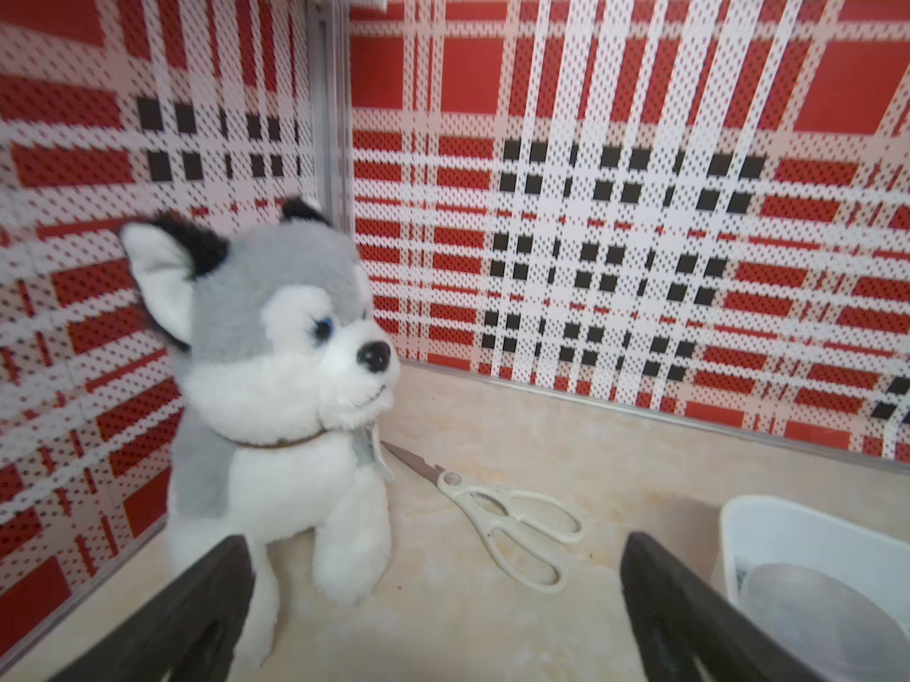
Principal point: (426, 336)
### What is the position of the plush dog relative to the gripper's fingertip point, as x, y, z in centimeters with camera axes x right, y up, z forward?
-7.5, 6.5, 7.0

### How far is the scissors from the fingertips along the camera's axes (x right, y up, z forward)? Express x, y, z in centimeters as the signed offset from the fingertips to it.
2.3, -7.4, 23.9

